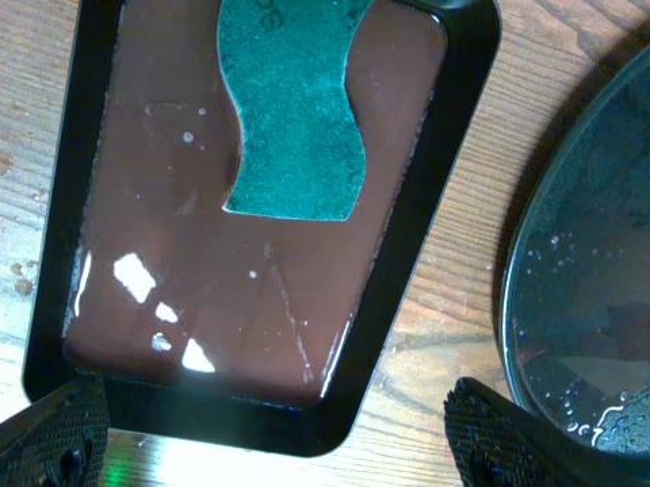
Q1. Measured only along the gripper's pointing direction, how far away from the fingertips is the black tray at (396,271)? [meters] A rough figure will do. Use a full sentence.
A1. In the pointing direction, the distance still to close between the jaws and the black tray at (396,271) is 0.16 meters.

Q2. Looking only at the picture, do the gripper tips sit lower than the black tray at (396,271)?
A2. Yes.

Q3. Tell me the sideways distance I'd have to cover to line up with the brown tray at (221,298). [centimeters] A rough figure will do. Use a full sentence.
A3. The left/right gap between the gripper fingers and the brown tray at (221,298) measures 3 centimeters to the left.

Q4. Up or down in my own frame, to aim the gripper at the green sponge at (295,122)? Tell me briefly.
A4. It's up.

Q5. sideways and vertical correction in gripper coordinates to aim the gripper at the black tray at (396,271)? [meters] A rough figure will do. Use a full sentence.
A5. It's 0.07 meters to the right and 0.06 meters down in the gripper's frame.

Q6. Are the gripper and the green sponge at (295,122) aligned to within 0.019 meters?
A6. no

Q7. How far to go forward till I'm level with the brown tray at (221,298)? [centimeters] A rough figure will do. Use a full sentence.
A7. Counting only the direction the gripper points, the brown tray at (221,298) is ahead of the jaw tips by 16 centimeters.

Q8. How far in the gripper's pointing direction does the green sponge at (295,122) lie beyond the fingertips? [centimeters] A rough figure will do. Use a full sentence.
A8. The fingertips would draw even with the green sponge at (295,122) after a forward move of 15 centimeters.

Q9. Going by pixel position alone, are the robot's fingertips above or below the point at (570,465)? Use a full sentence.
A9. In the picture, the robot's fingertips are above the point at (570,465).

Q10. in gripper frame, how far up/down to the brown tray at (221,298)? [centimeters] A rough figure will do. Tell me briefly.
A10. Move 8 centimeters down.

